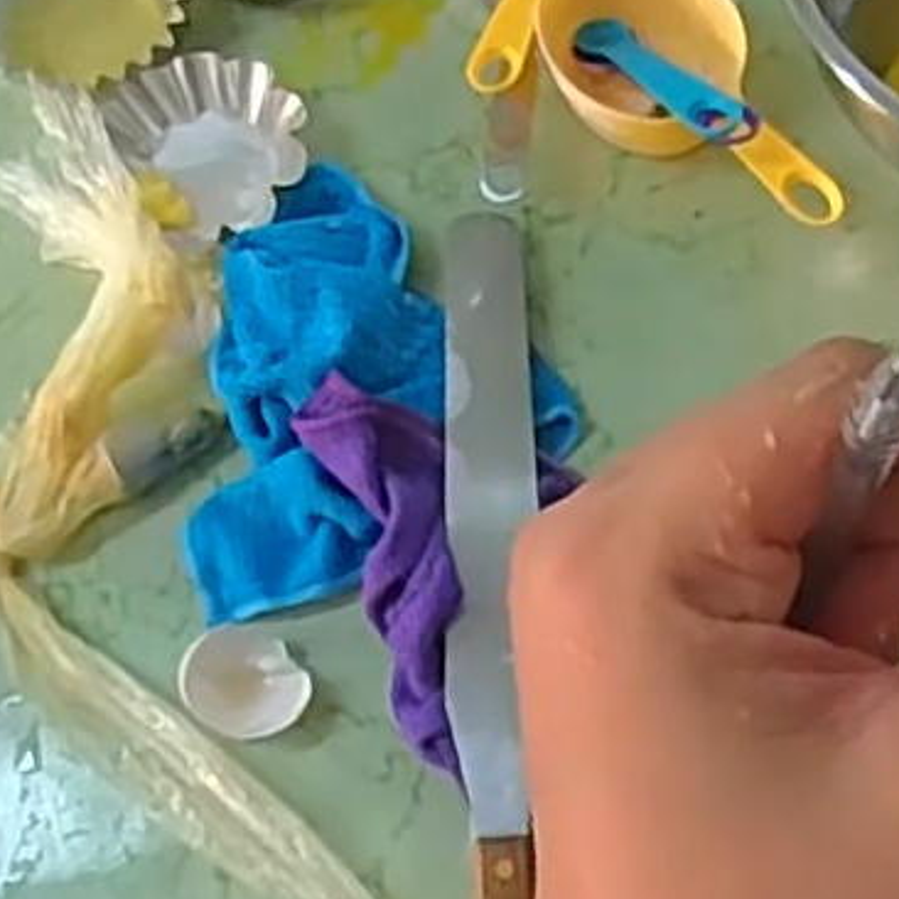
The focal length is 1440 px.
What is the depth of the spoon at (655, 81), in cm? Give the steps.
Edges: (580, 26), (747, 136)
Real span parallel to the image plane ~ 8.8 cm
Span in the image = sqrt((747 - 580)**2 + (136 - 26)**2) = 200 px
Depth = focal length * real span / span in the image = 1440 * 8.8 / 200 = 63.4 cm
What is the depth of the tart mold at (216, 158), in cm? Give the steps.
Edges: (128, 78), (267, 222)
Real span parallel to the image plane ~ 9.1 cm
Span in the image = sqrt((267 - 128)**2 + (222 - 78)**2) = 200 px
Depth = focal length * real span / span in the image = 1440 * 9.1 / 200 = 65.5 cm
